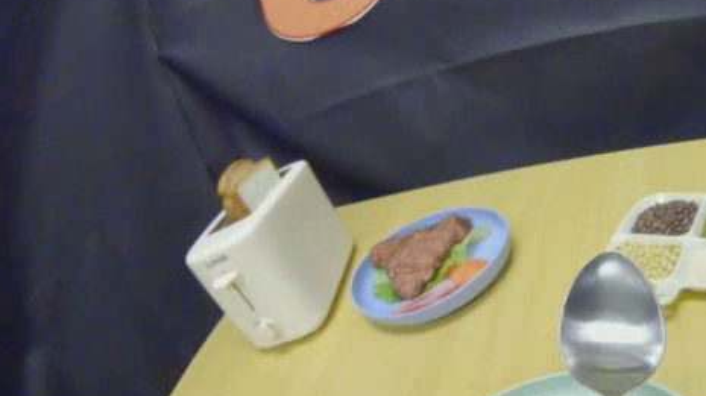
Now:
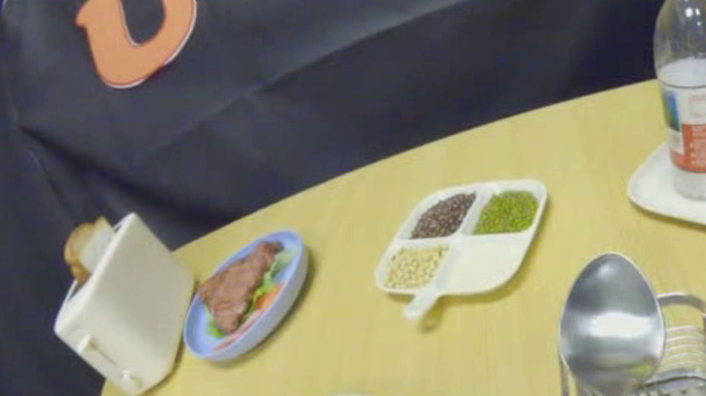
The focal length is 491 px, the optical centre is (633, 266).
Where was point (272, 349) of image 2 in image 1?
[464, 321]
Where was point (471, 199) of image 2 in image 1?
[693, 206]
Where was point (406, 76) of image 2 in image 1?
[600, 83]
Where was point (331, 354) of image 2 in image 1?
[544, 333]
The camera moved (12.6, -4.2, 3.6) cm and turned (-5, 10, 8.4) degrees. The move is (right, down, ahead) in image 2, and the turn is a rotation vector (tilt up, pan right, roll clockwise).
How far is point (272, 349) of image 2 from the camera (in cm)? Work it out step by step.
In image 1: (464, 321)
Lens distortion: too large to triangulate
Estimated depth ≈ 38.3 cm
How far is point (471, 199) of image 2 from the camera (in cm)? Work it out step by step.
In image 1: (693, 206)
Lens distortion: too large to triangulate
Estimated depth ≈ 47.7 cm
